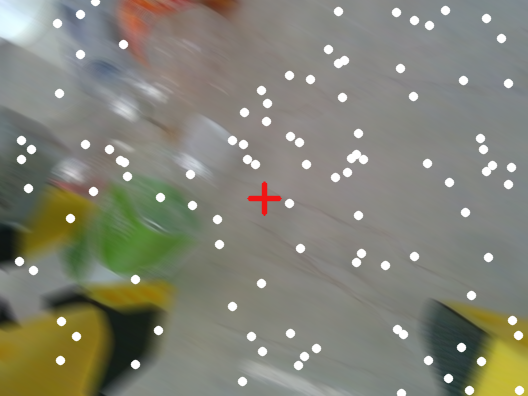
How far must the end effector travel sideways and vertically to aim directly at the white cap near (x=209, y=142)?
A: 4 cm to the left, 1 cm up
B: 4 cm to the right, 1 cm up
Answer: A
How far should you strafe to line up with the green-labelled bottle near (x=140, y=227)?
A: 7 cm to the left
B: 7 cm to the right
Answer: A
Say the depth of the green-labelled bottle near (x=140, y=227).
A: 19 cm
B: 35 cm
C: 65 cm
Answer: A
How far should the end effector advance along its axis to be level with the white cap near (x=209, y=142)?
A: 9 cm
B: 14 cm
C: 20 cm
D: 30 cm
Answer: B
